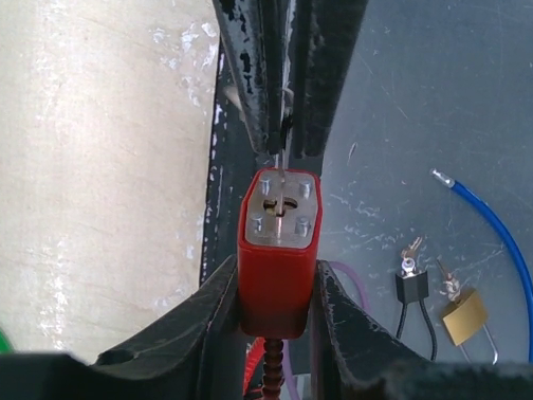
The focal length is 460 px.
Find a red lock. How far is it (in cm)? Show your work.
Location: (276, 236)
Endpoints: (237, 248), (315, 258)
Apparent size = sqrt((315 - 237)**2 + (258 - 248)**2) = 79 px
Actual size ~ 1.8 cm
Depth = focal length * actual size / apparent size = 460 * 1.8 / 79 = 10.5 cm
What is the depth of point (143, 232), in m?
0.402
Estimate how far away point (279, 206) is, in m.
0.108
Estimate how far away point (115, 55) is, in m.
0.378
